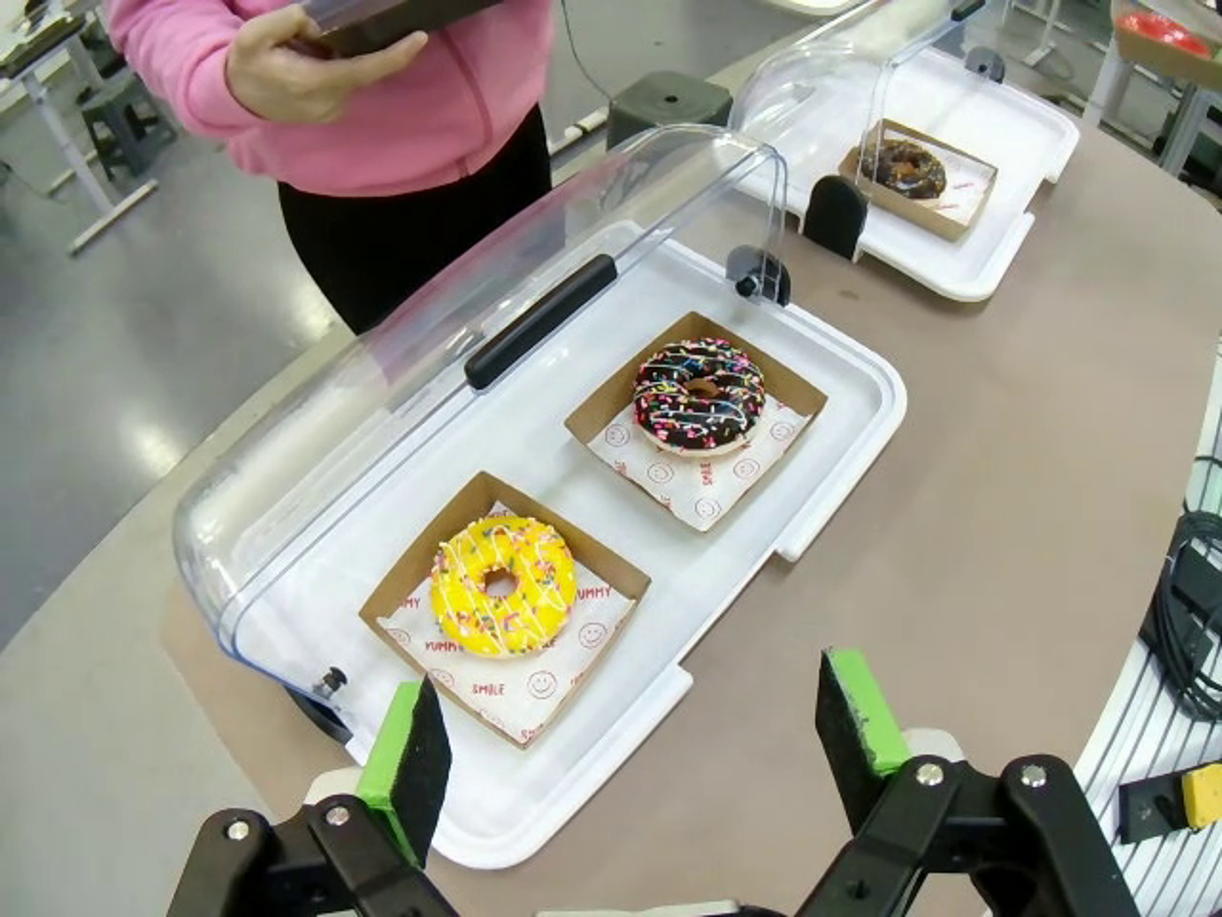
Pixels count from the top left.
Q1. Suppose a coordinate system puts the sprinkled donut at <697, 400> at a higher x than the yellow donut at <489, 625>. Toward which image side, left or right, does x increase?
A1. Right

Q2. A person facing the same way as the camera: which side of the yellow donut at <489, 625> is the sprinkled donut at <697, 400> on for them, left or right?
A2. Right

